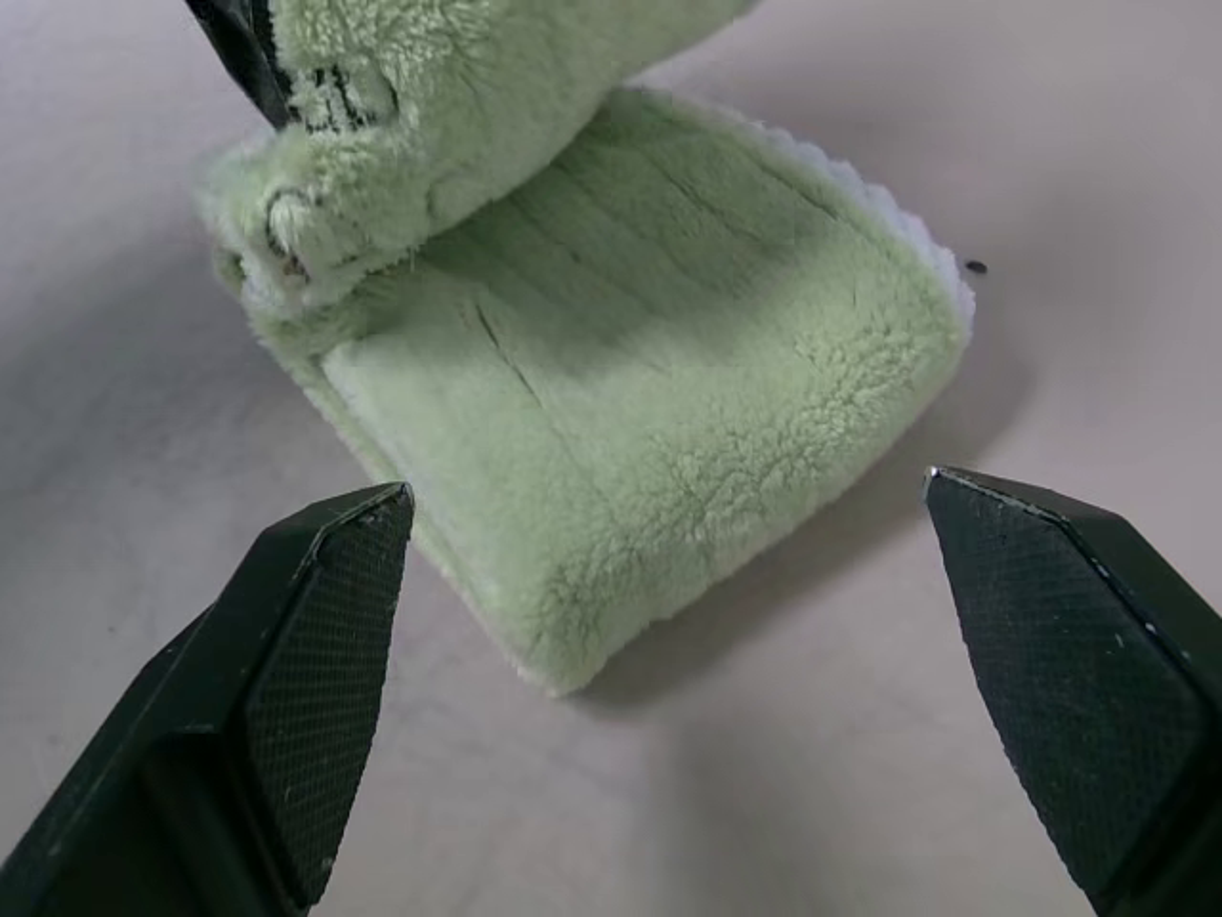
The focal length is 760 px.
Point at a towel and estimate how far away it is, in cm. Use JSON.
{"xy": [648, 383], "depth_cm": 14.4}
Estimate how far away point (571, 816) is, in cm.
13.4
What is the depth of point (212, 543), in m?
0.171
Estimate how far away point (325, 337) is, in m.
0.156
